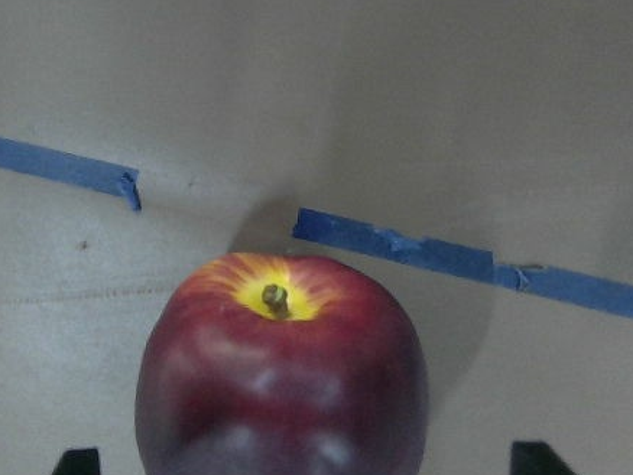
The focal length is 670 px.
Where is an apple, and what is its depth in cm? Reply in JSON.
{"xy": [282, 397], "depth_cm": 15.1}
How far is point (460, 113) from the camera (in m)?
0.189
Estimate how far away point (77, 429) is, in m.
0.236
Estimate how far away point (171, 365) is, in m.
0.158
